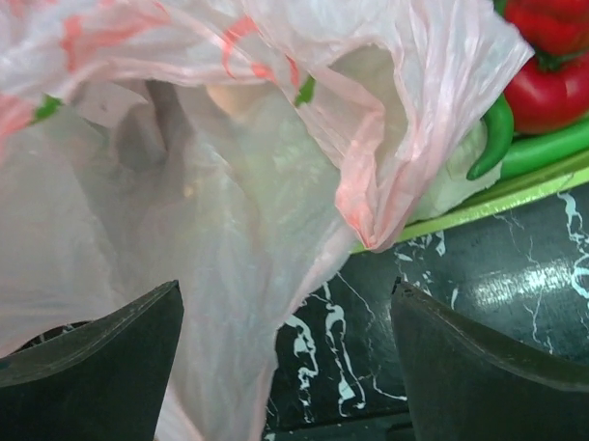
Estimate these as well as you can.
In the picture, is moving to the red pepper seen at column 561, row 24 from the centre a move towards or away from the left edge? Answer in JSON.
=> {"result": "away from"}
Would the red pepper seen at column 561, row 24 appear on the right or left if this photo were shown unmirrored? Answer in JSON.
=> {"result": "right"}
